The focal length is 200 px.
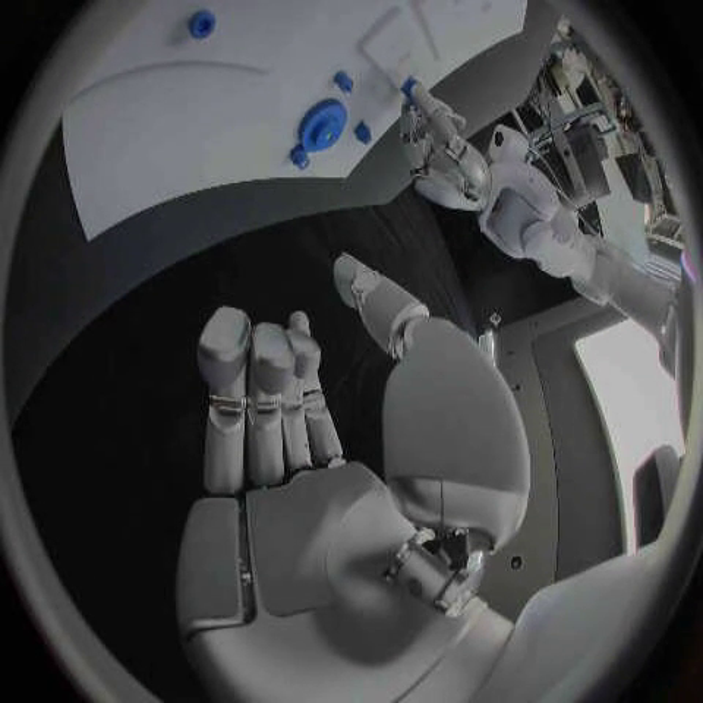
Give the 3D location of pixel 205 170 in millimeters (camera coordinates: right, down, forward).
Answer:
(-132, -136, 127)

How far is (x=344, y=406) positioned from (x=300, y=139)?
71.3cm

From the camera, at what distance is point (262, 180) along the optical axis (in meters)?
0.207

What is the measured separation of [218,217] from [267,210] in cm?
9.2

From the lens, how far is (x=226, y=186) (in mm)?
170

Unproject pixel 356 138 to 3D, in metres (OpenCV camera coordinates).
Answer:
(0.015, -0.238, 0.214)

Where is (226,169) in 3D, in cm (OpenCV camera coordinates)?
(-12.1, -14.7, 14.5)

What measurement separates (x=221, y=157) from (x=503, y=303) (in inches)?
128.76

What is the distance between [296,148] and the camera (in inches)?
7.16

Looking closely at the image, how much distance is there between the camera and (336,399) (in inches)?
29.76

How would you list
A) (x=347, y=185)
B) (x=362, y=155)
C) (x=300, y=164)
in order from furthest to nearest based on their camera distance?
(x=347, y=185)
(x=362, y=155)
(x=300, y=164)

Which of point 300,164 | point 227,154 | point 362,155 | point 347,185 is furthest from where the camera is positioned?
point 347,185

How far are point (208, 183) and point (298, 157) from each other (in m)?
0.105

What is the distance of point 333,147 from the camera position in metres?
0.225

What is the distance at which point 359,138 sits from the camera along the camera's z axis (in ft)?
0.696

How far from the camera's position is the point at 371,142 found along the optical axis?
10.38 inches

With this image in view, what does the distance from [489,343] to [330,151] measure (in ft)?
9.997

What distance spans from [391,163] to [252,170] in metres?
0.371

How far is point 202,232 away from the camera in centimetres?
20.1

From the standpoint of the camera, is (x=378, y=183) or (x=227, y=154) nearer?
(x=227, y=154)

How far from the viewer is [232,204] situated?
204mm

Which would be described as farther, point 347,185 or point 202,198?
point 347,185

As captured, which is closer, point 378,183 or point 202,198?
point 202,198
